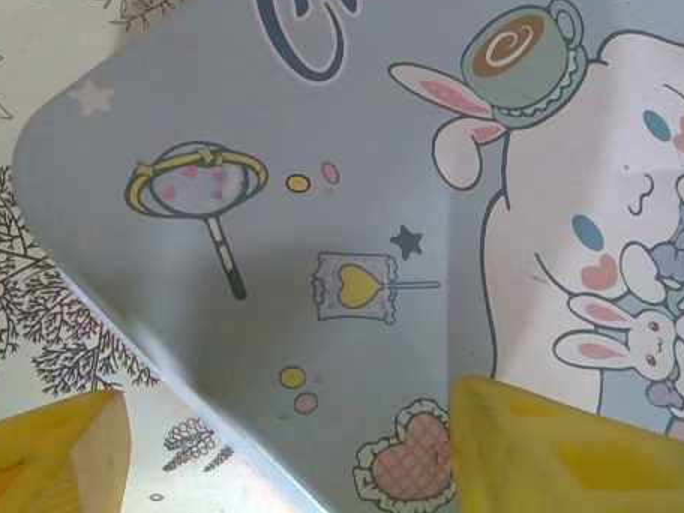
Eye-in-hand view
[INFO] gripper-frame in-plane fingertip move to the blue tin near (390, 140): 2.0cm to the right; 3.4cm up
